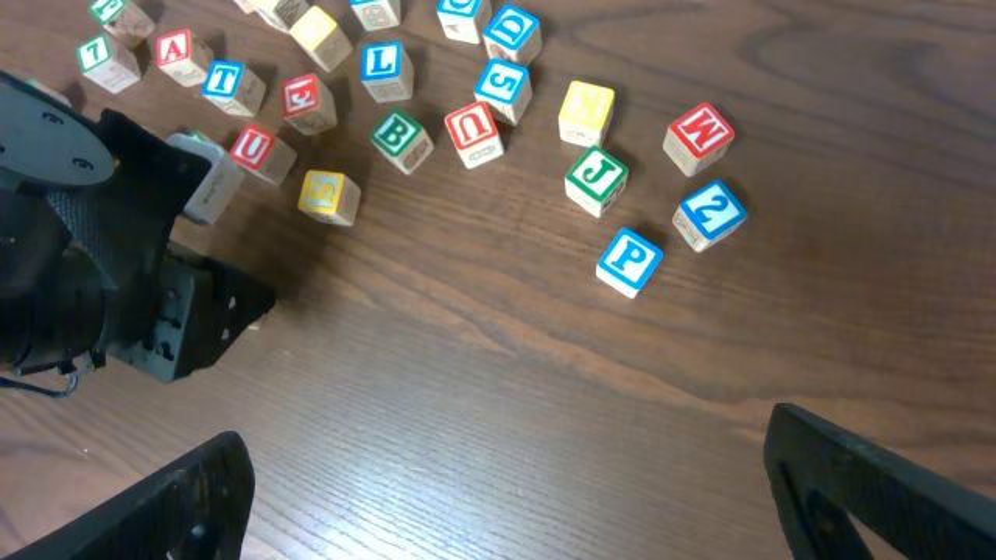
Which way, left or right in the camera's view, would the blank yellow cube seen at <316, 31> move if kicked on the side turned away from the yellow-faced cube seen at <585, 114>?
Answer: right
Suppose the image is rotated so its right edge becomes the top edge. Would the yellow-faced cube seen at <585, 114> be below or above the blank yellow cube seen at <316, 31>?
Answer: above
